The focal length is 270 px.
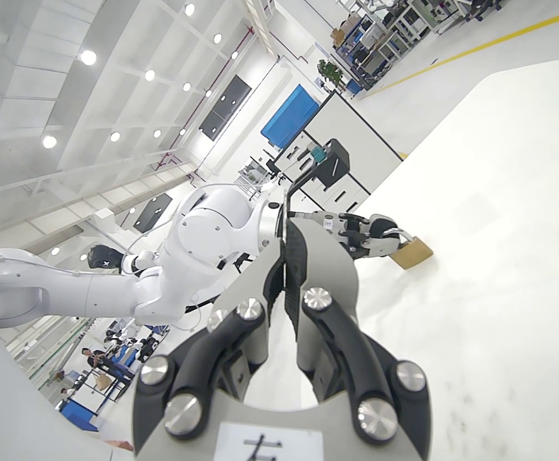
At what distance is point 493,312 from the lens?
8.94 inches

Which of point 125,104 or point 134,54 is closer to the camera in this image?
point 134,54

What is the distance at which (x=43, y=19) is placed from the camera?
2.563m

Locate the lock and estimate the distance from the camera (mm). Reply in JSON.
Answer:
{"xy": [414, 253], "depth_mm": 346}

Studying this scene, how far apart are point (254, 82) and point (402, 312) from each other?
666.1 centimetres

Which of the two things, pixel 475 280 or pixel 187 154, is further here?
pixel 187 154

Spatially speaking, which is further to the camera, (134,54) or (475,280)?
(134,54)

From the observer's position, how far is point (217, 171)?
20.041 feet

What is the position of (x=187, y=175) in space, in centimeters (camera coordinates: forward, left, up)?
(611.0, 211.2, 132.1)

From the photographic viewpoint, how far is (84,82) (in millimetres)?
3573

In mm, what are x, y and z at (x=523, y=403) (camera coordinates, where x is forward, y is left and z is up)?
(167, -168, -118)

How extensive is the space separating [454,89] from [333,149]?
3.068 meters

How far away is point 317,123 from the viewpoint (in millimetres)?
2110

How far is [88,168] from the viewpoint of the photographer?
4550 mm

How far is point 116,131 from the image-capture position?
15.618 feet

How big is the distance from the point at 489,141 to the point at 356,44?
628.8cm

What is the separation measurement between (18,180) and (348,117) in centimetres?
475.5

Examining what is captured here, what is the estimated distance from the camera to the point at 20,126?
314.6 centimetres
